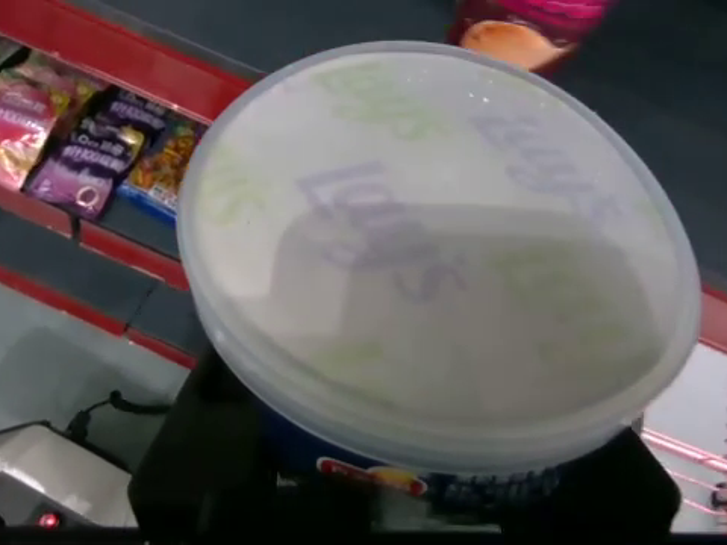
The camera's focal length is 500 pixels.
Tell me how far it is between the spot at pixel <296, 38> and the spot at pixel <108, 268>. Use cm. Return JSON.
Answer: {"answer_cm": 90.2}
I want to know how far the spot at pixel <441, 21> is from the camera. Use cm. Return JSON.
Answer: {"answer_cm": 39.1}
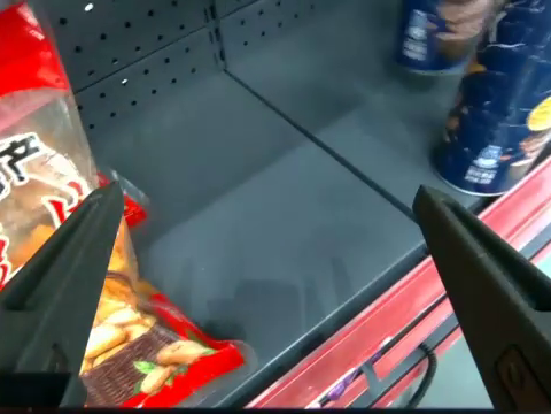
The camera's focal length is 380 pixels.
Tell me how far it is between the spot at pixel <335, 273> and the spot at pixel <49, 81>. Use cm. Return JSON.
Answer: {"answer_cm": 22.6}
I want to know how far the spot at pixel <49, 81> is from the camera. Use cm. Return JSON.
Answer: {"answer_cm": 22.4}
